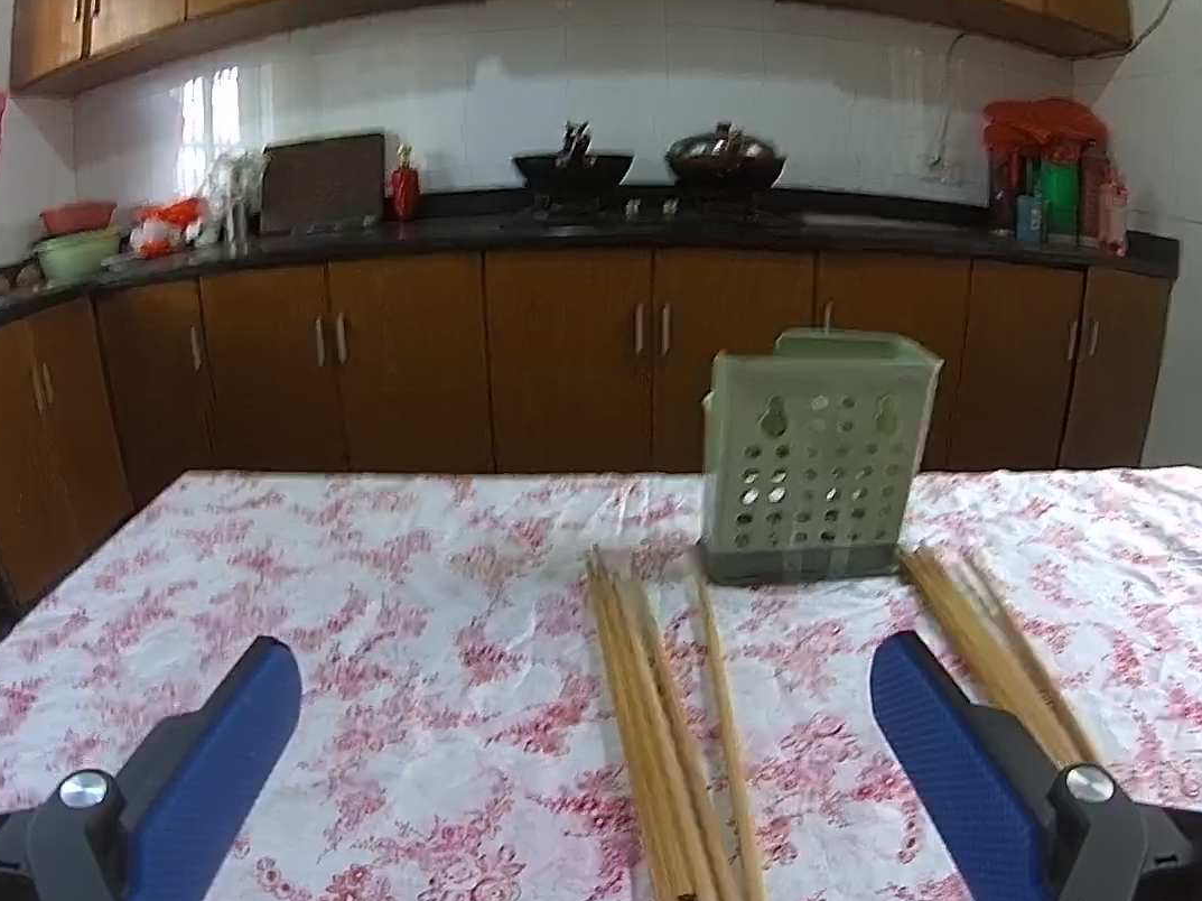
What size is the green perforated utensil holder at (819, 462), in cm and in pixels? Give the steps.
Physical span ≈ 15.8 cm
Edges: (816, 581), (826, 329)
Apparent span = sqrt((826 - 816)^2 + (581 - 329)^2) = 252 px
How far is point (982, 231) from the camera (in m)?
1.803
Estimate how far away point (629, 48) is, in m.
1.790
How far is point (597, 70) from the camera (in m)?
1.815
